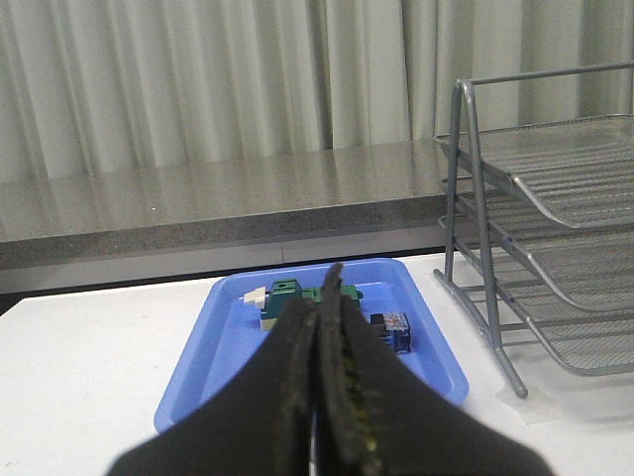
Operator: In this image, is the surface at (29, 17) over 2.6 ft away from the camera? (Y/N)
Robot: Y.
Operator: How far away does the surface at (200, 117) sit from the point where this was shot?
Robot: Approximately 4.3 ft.
Operator: Depth of the surface at (329, 326) from the viewer?
Robot: Approximately 0.3 ft.
Operator: Tell me how far into the scene the surface at (2, 412) sits, measured from the camera.
Robot: The camera is 1.6 ft from the surface at (2, 412).
Operator: please estimate depth for the surface at (319, 148)
Robot: I'd say 4.4 ft.
Operator: How long would a straight line from the surface at (88, 73) to the surface at (2, 412) be?
Robot: Estimated: 3.2 ft.
Operator: Depth reading at the surface at (88, 73)?
Robot: Estimated at 4.1 ft.
